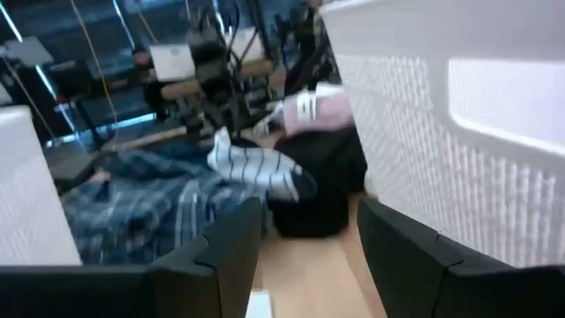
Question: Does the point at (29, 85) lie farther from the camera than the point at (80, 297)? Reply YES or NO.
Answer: YES

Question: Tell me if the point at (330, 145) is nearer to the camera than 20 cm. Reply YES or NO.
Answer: NO

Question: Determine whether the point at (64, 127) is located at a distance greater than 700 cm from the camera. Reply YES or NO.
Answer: NO

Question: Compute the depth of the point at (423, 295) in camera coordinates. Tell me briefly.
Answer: Approximately 6.6 cm.

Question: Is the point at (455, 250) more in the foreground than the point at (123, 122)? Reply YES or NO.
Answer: YES

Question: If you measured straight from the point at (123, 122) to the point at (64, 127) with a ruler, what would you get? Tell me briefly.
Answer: About 86.3 cm apart.

